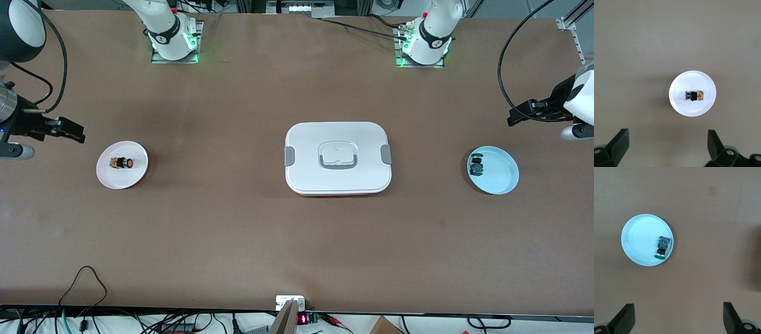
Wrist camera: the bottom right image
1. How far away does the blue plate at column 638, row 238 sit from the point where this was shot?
0.555 m
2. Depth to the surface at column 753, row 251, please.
0.523 m
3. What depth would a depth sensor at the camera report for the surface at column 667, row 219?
0.530 m
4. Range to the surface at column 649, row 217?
0.532 m
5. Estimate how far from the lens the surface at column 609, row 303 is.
0.631 m
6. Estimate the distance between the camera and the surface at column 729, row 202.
0.495 m
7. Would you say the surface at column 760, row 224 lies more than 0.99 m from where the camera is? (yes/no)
No
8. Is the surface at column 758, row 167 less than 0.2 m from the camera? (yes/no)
No
